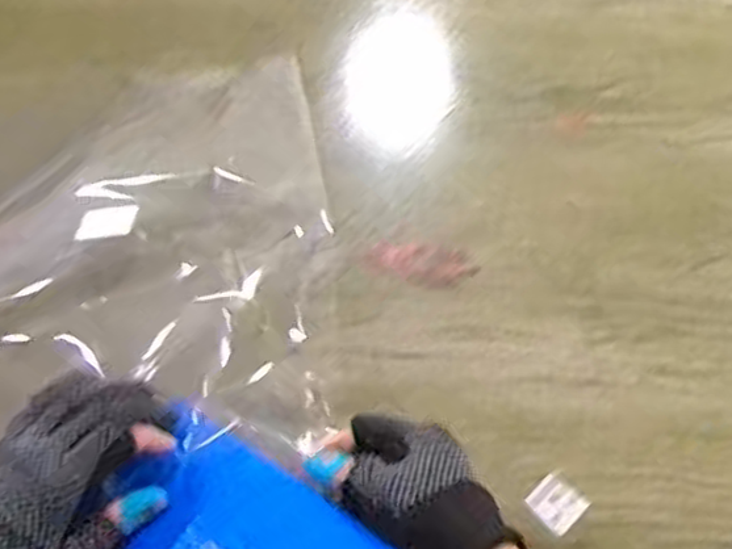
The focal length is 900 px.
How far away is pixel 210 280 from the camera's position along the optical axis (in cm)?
56.4

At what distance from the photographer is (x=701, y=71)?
0.691 m

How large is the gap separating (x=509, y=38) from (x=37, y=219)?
374 millimetres

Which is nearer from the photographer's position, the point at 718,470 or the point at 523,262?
the point at 718,470

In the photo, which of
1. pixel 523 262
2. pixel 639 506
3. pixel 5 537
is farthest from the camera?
pixel 523 262

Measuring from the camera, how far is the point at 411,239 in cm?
62.2

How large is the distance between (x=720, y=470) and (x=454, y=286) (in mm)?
204

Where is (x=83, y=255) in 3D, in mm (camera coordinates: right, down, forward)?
(-183, -12, 586)

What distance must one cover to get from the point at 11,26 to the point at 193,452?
0.363 m

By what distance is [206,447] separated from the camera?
19.91 inches

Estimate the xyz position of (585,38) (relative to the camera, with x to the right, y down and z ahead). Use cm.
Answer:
(17.2, -18.5, 70.1)

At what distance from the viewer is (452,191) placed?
64.3 cm

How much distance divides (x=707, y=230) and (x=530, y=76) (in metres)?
0.174

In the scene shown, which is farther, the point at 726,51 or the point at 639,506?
the point at 726,51

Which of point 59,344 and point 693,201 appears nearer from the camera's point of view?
point 59,344

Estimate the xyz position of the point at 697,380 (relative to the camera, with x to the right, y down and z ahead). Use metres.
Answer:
(0.215, 0.069, 0.581)

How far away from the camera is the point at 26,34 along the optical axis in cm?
65.9

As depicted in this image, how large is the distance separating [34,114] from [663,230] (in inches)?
17.74

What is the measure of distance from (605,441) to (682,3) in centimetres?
37.5

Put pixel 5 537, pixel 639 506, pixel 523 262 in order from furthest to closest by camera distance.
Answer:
1. pixel 523 262
2. pixel 639 506
3. pixel 5 537

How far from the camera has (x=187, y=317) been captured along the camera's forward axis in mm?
557

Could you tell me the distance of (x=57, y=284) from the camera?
0.577 metres

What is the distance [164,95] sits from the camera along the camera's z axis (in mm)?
655
